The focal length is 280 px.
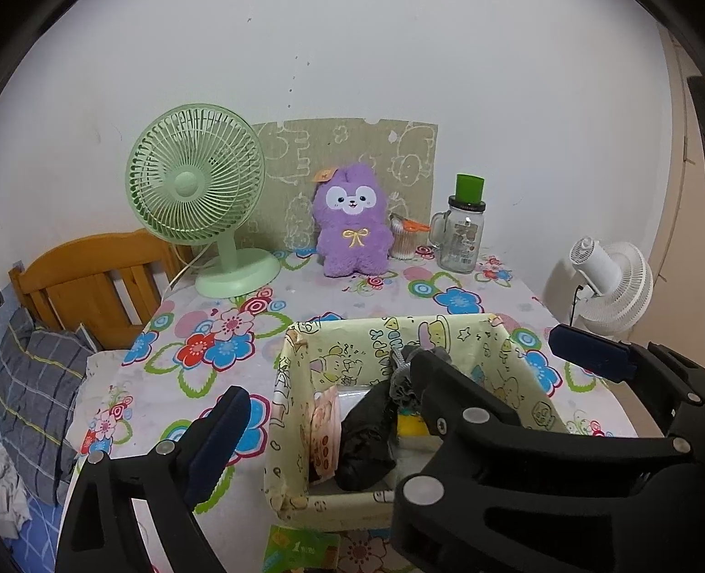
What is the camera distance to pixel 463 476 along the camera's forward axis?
4.6 cm

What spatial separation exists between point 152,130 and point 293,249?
1.322 feet

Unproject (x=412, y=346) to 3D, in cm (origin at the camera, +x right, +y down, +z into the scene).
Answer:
(5.2, 5.2, 23.9)

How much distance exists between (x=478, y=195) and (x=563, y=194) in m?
0.401

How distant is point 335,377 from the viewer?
26.0cm

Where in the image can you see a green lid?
[469,190]

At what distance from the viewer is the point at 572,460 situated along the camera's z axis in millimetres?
37

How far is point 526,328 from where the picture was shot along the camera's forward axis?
37.8 centimetres

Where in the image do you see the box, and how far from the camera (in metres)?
(354, 340), 0.241 metres

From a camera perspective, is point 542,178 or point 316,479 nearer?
point 316,479

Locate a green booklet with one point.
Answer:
[299, 559]

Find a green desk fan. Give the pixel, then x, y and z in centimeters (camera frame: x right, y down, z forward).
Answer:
(194,184), at (-20.9, -14.0, 31.5)

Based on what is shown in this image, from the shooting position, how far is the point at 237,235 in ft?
1.946

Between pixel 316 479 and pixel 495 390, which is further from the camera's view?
pixel 495 390

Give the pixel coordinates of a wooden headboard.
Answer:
(94,276)

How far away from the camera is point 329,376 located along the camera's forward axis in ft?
0.851

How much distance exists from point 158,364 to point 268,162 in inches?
16.88

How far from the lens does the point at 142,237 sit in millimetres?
516

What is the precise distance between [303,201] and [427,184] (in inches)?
10.65

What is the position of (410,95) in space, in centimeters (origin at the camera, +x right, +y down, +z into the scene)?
(11.6, -39.7, 47.3)

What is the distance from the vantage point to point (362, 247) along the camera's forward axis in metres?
0.488

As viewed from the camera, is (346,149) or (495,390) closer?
(495,390)

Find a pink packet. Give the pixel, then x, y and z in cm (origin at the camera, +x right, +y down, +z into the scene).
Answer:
(324,431), at (-2.4, 12.0, 21.1)
